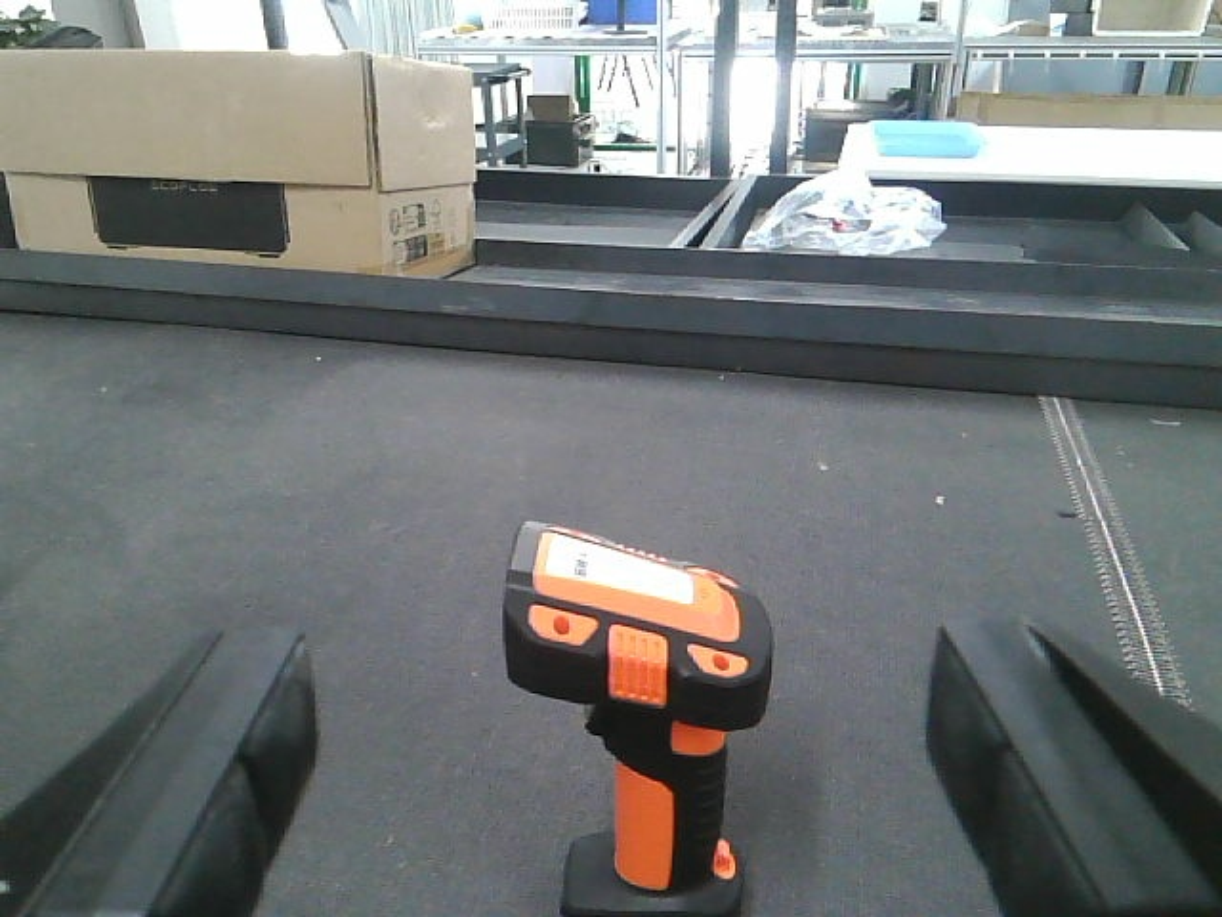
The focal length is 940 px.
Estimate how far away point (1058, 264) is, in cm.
108.9
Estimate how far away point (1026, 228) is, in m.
1.745
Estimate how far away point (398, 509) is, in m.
0.741
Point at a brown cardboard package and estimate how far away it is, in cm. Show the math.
Pixel: (235, 157)
Edges: (236, 263), (238, 53)
Size in pixels = √((238 - 236)² + (263 - 53)²) = 210 px
Actual size ≈ 22.5 cm
Depth = focal length · actual size / size in pixels = 940 · 22.5 / 210 = 100.7 cm
